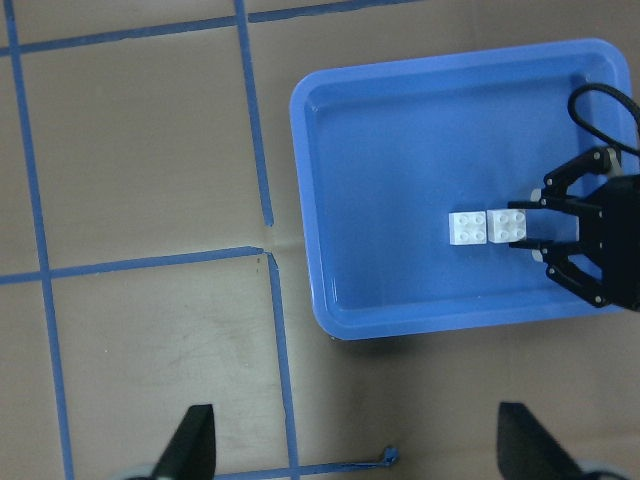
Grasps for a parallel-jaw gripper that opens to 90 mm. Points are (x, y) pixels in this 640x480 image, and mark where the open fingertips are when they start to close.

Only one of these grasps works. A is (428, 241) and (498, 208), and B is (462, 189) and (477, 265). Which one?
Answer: B

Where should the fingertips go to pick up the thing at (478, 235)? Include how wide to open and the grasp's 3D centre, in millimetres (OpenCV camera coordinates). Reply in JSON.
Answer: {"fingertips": [[463, 263], [467, 194]], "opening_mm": 72, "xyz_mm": [147, -11, 482]}

